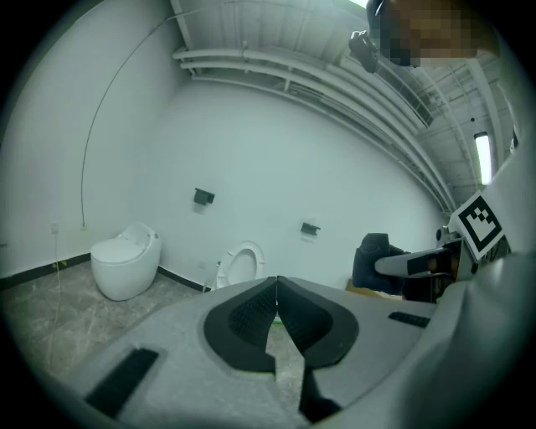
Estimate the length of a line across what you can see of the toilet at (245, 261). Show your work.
Physical size ≈ 37.8 cm
Edge pixels: (217, 268), (264, 257)
Size in the image = √((264 − 217)² + (268 − 257)²) = 48 px
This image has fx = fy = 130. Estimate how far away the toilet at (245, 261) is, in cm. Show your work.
Depth = focal length × physical size ÷ size in the image = 130 × 37.8 ÷ 48 = 102.4 cm
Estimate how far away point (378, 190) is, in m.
1.421
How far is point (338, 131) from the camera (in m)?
1.355
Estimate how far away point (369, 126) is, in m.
1.239
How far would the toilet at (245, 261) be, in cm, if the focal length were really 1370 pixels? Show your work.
Depth = focal length × physical size ÷ size in the image = 1370 × 37.8 ÷ 48 = 1078.9 cm
